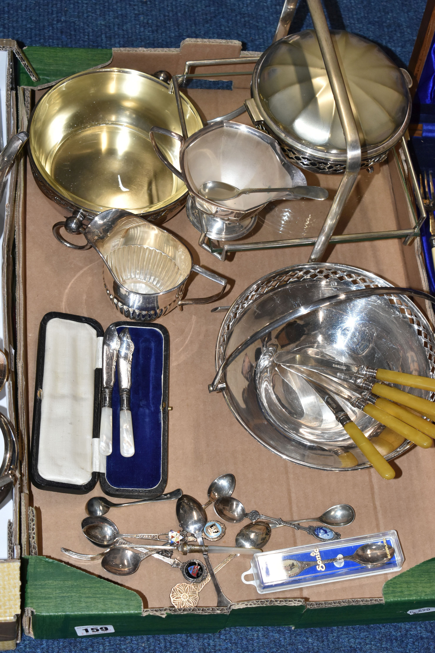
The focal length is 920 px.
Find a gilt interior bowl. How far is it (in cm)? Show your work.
Pixel: (108, 143)
Endpoints: (31, 119), (176, 164)
Span in pixels = sqrt((176 - 31)^2 + (164 - 119)^2) = 152 px
Actual span: about 15.7 cm
Distance from the camera = focal length * actual span / span in pixels = 920 * 15.7 / 152 = 95.0 cm
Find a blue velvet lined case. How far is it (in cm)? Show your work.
Pixel: (142, 411)
Endpoints: (117, 496), (125, 321)
Span in pixels = sqrt((125 - 117)^2 + (496 - 321)^2) = 175 px
Actual span: about 16.4 cm
Distance from the camera = focal length * actual span / span in pixels = 920 * 16.4 / 175 = 86.2 cm
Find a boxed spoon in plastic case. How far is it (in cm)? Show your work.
Pixel: (325, 563)
Endpoints: (242, 576), (401, 550)
Span in pixels = sqrt((401 - 242)^2 + (576 - 550)^2) = 161 px
Actual span: about 14.7 cm
Distance from the camera = focal length * actual span / span in pixels = 920 * 14.7 / 161 = 84.0 cm
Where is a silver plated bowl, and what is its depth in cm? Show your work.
Pixel: (315, 106)
Endpoints: (252, 85), (409, 115)
Span in pixels = sqrt((409 - 252)^2 + (115 - 85)^2) = 160 px
Actual span: about 14.5 cm
Distance from the camera = focal length * actual span / span in pixels = 920 * 14.5 / 160 = 83.4 cm
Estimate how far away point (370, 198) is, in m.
0.987
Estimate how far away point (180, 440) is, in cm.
87.3
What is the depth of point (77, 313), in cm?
90.3
